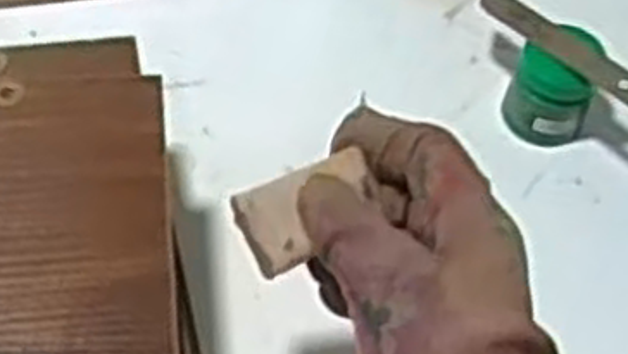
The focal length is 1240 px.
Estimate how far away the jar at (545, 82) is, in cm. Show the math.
Endpoints: (574, 26), (533, 145)
Actual size ≈ 6.2 cm
Size in the image = √((574 − 533)² + (145 − 26)²) = 126 px
Depth = focal length × actual size ÷ size in the image = 1240 × 6.2 ÷ 126 = 61.0 cm
